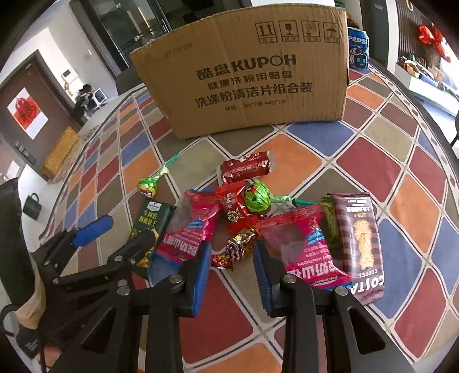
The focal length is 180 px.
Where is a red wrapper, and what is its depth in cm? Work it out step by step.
Location: (230, 194)
Opposite edges: (228, 183), (245, 228)
Span in pixels = √((245 - 228)² + (228 - 183)²) = 48 px
Actual span ≈ 4.1 cm
Distance from the camera = focal length × actual span / span in pixels = 180 × 4.1 / 48 = 15.4 cm
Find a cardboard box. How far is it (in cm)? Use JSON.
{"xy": [270, 64], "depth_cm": 13.3}
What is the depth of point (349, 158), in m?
0.157
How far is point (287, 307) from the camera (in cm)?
6.2
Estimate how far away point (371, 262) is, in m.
0.093
